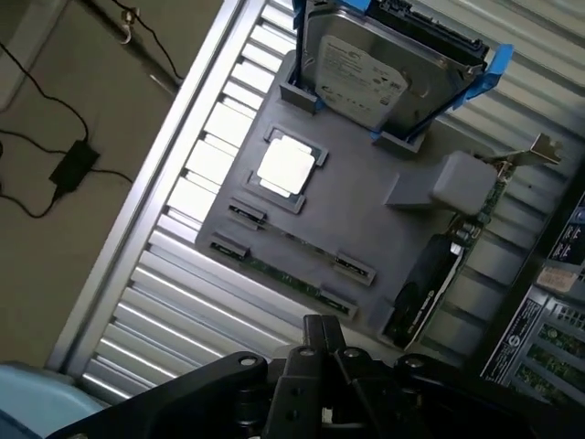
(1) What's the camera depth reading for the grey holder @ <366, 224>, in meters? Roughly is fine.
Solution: About 0.33 m
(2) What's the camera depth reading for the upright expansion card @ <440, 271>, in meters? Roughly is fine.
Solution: About 0.26 m
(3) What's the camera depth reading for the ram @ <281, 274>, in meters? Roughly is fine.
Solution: About 0.33 m
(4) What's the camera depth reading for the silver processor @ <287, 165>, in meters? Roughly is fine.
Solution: About 0.32 m
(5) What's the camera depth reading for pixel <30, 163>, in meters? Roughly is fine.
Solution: About 1.21 m
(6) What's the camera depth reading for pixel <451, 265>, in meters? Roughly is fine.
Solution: About 0.26 m
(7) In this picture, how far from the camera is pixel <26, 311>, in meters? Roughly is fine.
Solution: About 1.24 m
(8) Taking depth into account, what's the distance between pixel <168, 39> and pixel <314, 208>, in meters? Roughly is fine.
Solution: About 1.12 m
